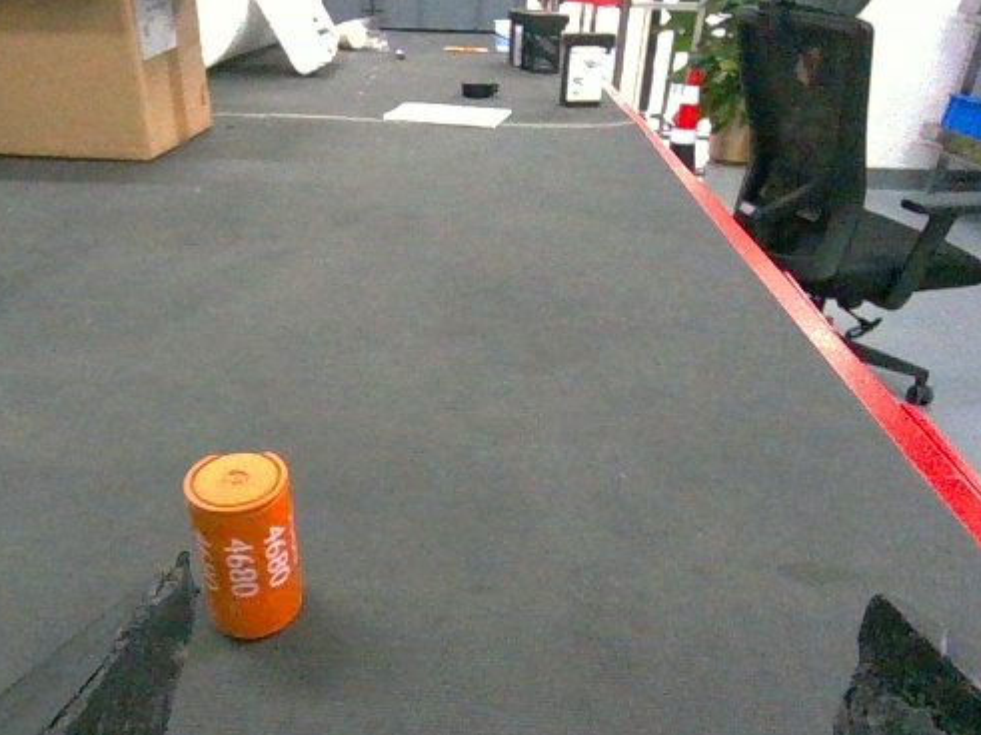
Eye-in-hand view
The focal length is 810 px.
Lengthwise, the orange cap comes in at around 90 mm.
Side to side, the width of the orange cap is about 42 mm.
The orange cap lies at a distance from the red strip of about 479 mm.
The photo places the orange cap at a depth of 349 mm.
